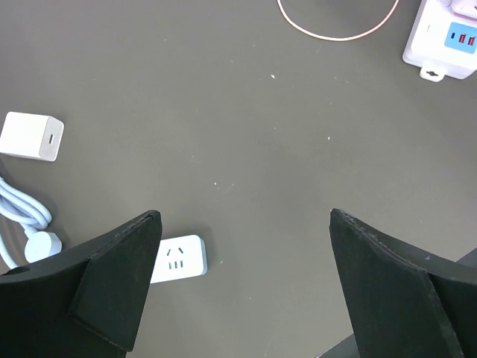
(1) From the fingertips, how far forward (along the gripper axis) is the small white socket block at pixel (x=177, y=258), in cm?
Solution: 5.6 cm.
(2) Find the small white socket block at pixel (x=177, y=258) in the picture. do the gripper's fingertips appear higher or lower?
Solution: Higher.
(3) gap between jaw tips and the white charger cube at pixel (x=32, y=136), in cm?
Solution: 33.7 cm.
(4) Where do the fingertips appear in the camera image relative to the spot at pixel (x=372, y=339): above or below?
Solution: Above.
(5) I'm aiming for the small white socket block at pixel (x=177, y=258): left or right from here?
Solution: Left.
